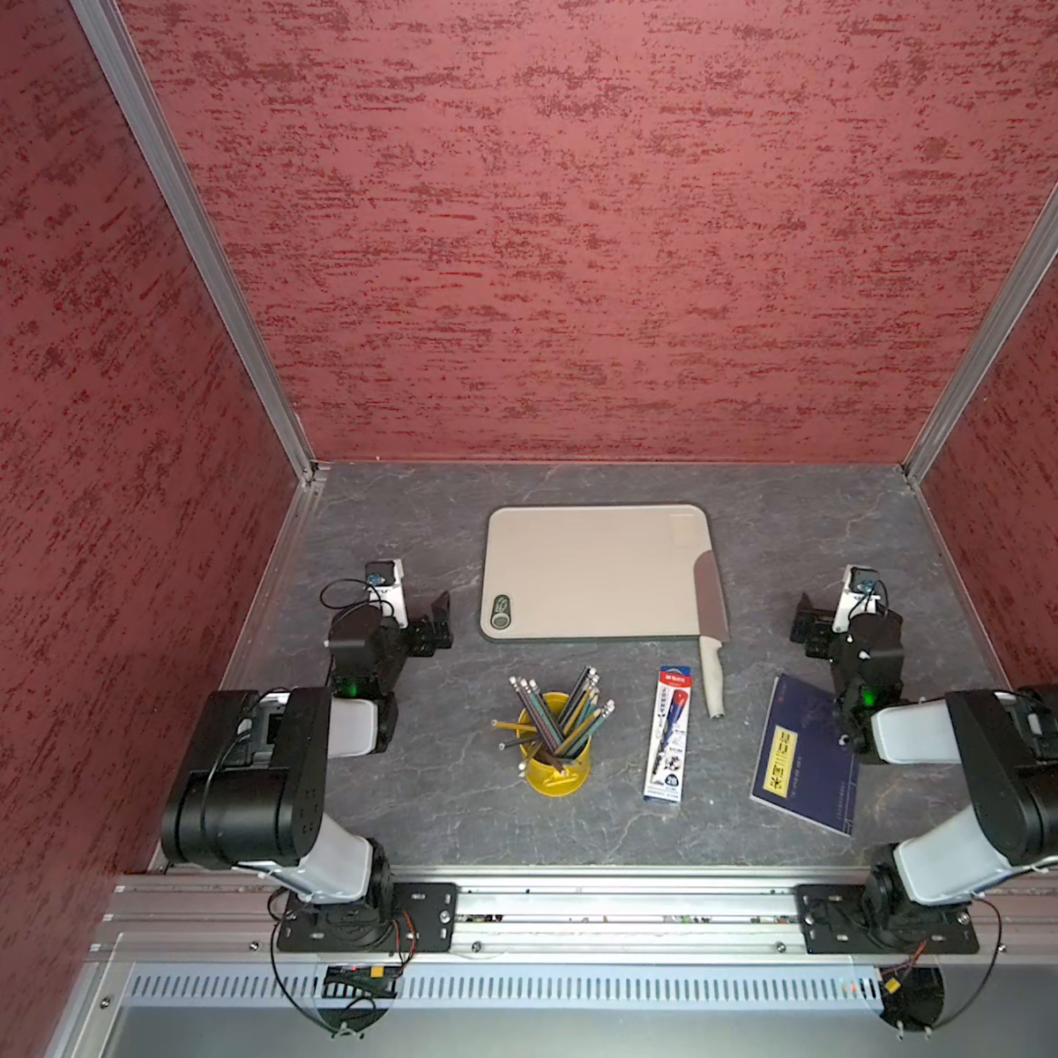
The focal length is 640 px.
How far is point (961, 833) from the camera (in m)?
0.558
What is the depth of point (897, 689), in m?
0.741
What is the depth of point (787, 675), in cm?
94.8
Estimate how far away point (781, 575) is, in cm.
107.6
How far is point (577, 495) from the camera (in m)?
1.191
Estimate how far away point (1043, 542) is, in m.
0.931
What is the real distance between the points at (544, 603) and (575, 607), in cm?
5.1
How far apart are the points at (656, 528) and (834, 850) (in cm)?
54.7
